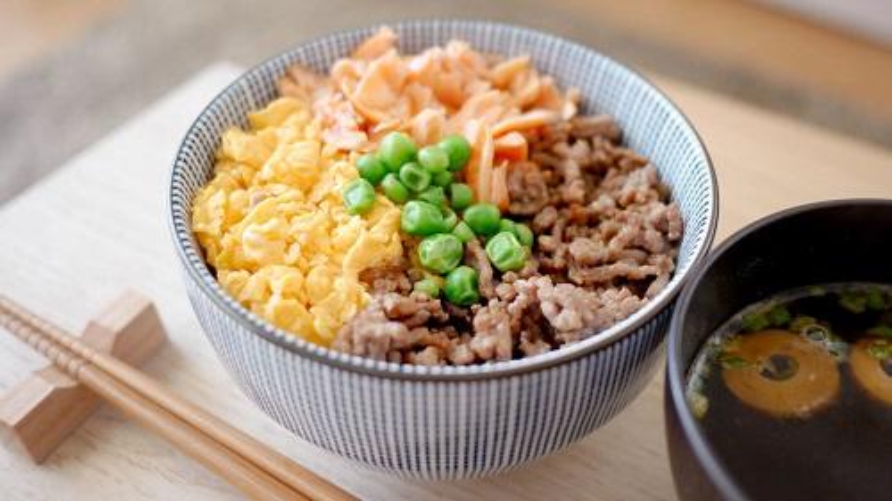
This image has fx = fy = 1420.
Q: Verify: width of the scrambled egg near (291, 223) > 2 cm? (Y/N)
A: Y
Q: Before I pick it up, is the blue striped bowl near (452, 394) wider than 30 cm? (Y/N)
A: N
Q: Depth comparison between the seasoned minced meat near (562, 268) and the blue striped bowl near (452, 394): which is farther? Reply in plain English.
A: Checking the seasoned minced meat near (562, 268) against the blue striped bowl near (452, 394), the farther from the camera turns out to be the seasoned minced meat.
Q: Checking: how far is the scrambled egg near (291, 223) from my camera right now? Reply in plain English.
A: The scrambled egg near (291, 223) has a depth from the camera of 37.8 cm.
